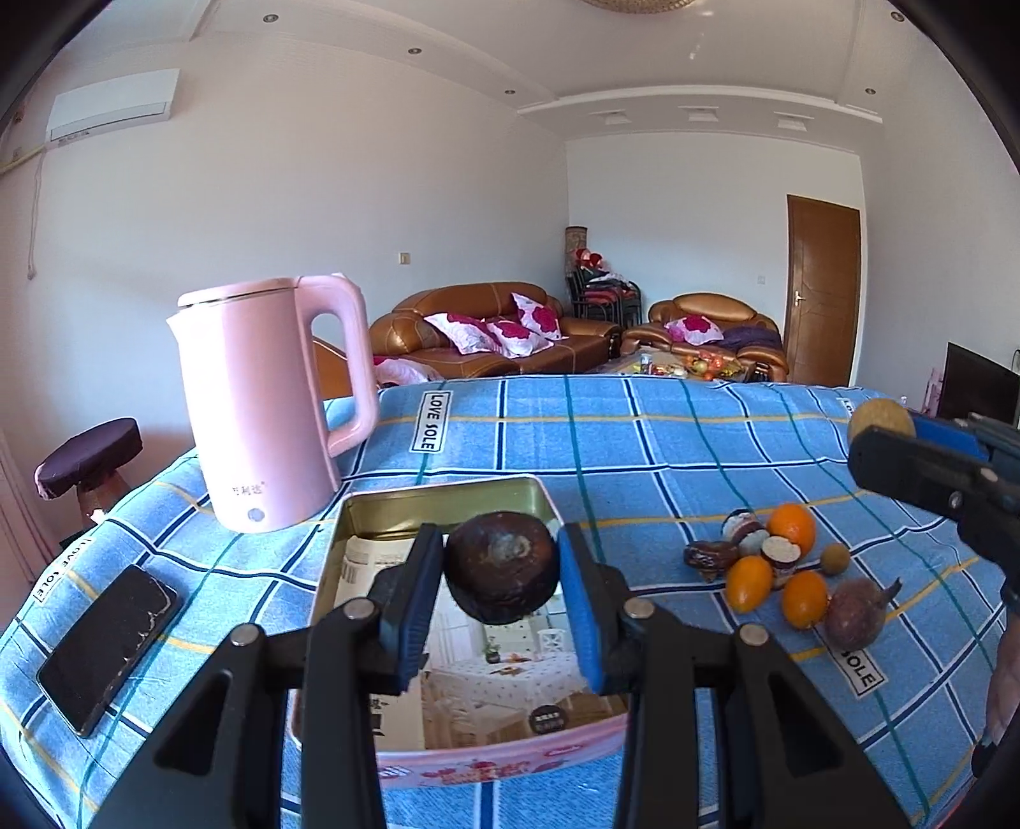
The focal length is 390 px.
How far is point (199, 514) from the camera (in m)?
0.299
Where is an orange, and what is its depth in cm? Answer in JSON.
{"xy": [805, 594], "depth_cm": 17.4}
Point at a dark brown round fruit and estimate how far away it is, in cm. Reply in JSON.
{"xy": [501, 568], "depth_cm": 10.8}
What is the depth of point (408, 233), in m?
2.516
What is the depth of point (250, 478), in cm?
28.1
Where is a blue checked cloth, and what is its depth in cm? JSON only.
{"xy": [649, 462], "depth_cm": 37.6}
